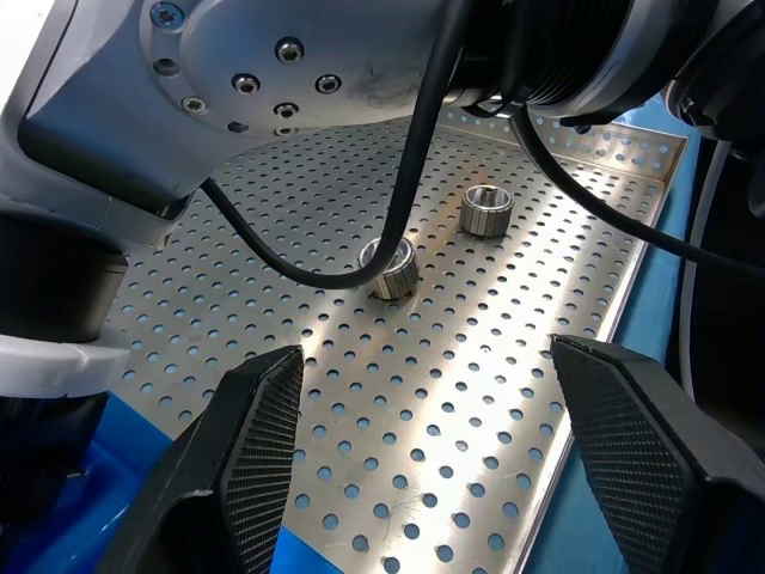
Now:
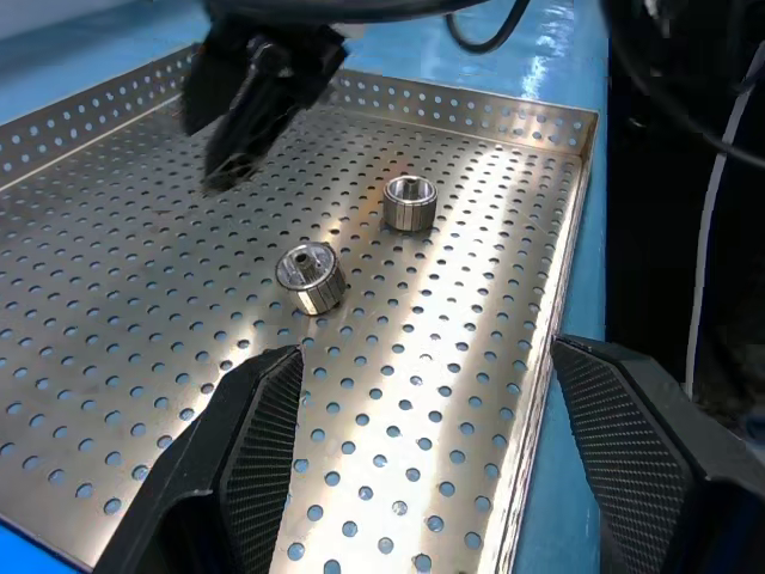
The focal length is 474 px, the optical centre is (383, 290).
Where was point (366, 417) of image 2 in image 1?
[424, 392]
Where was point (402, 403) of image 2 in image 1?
[458, 385]
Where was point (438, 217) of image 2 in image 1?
[511, 225]
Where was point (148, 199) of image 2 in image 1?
[254, 188]
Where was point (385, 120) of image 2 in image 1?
[471, 134]
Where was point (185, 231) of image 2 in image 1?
[282, 218]
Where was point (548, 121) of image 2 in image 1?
[632, 144]
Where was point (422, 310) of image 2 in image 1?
[487, 307]
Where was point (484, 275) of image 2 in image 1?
[551, 283]
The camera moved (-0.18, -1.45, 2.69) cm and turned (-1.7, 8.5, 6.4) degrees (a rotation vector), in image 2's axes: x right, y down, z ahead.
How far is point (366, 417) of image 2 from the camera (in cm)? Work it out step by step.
Same point in image 1: (424, 392)
Lens distortion: small
With the camera's turn undone = (424, 392) rotated by (1.7, -8.5, -6.4) degrees = (364, 376)
Disparity in y = 376 - 417 = -41 px
Pixels from centre = 376 - 290 = 86 px
Depth = (focal length * move down - pixels from centre * move ahead) / disparity = (474 * (-1.45) - 86 * 2.69) / (-41) = (-687.3 - 231.34) / (-41) = -918.64 / (-41) = 22.4 cm
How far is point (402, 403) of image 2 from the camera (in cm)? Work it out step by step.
Same point in image 1: (458, 385)
Lens distortion: small
With the camera's turn undone = (458, 385) rotated by (1.7, -8.5, -6.4) degrees = (396, 364)
Disparity in y = 364 - 403 = -39 px
Pixels from centre = 364 - 290 = 74 px
Depth = (focal length * move down - pixels from centre * move ahead) / disparity = (474 * (-1.45) - 74 * 2.69) / (-39) = (-687.3 - 199.06) / (-39) = -886.36 / (-39) = 22.7 cm
